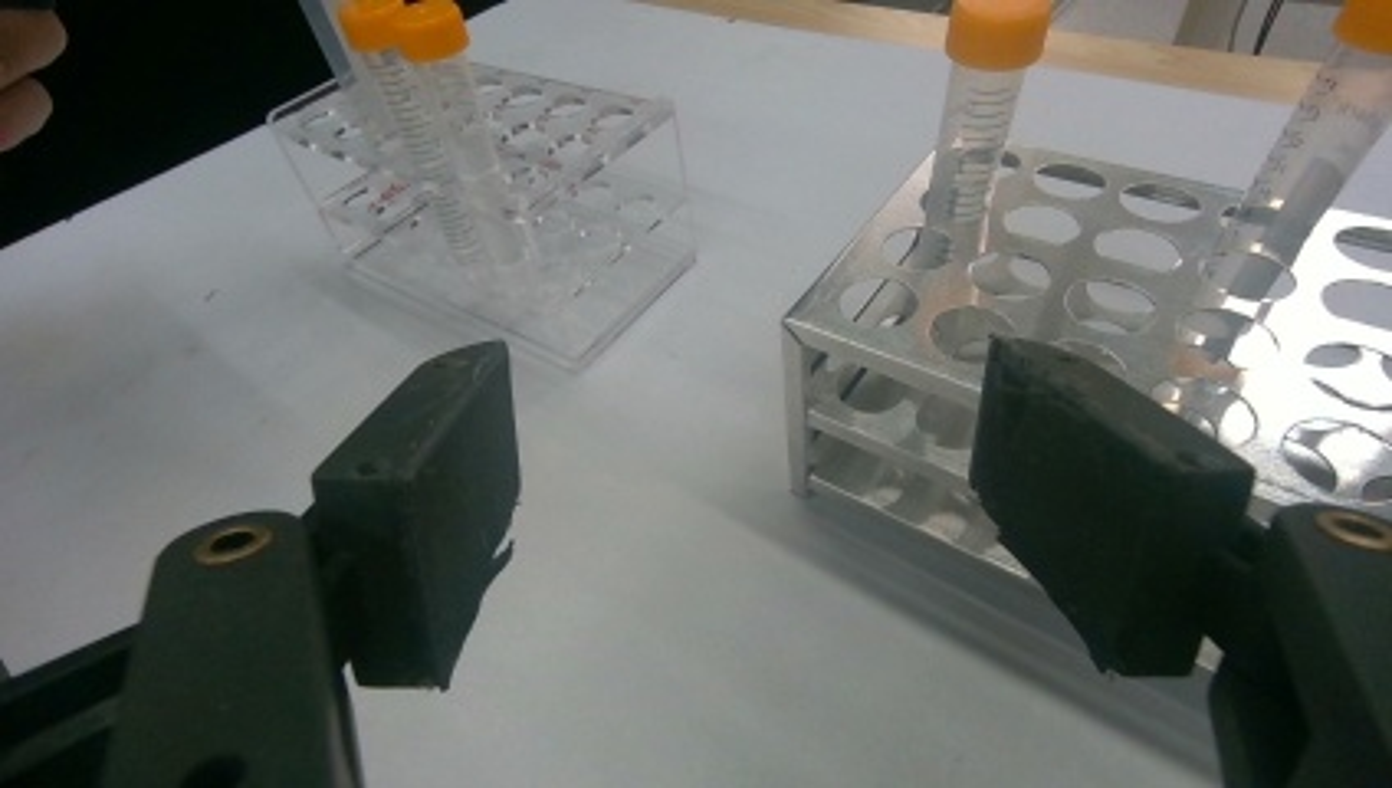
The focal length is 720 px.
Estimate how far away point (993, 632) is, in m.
0.19
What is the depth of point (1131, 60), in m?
0.43
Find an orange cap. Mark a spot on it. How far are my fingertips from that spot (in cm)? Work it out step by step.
Where the fingertips would meet: pixel (751, 435), depth: about 11.2 cm
Orange cap: pixel (993, 37), depth: about 15.1 cm
Ahead = object depth - fingertip depth = 15.1 - 11.2 = 3.9 cm
Right of the fingertips: about 5.5 cm
Down from the fingertips: about -8.3 cm
Straight-line distance = sqrt(ahead^2 + right^2 + down^2) = sqrt(3.9^2 + 5.5^2 + (-8.3)^2) = 10.7 cm
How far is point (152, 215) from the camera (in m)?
0.40
